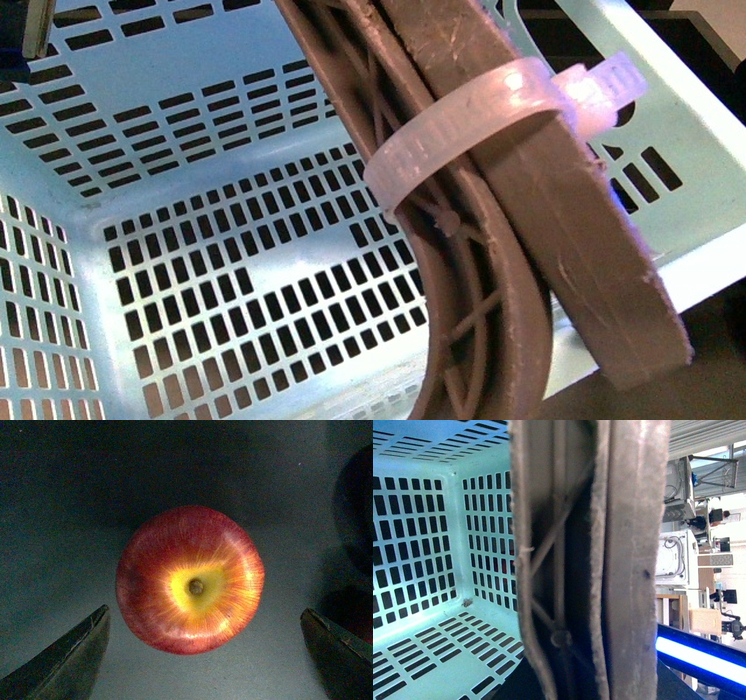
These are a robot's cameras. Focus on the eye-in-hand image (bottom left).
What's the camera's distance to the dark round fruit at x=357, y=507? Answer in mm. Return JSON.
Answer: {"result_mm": 161}
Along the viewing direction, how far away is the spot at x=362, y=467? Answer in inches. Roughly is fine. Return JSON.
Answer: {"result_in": 6}
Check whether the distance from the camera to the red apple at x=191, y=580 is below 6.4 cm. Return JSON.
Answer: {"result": false}
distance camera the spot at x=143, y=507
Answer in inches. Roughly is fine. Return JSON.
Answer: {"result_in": 6}
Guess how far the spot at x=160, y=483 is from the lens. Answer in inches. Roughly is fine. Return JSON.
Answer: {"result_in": 6}
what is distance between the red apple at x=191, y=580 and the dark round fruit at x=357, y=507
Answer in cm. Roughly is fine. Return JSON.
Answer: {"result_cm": 14}
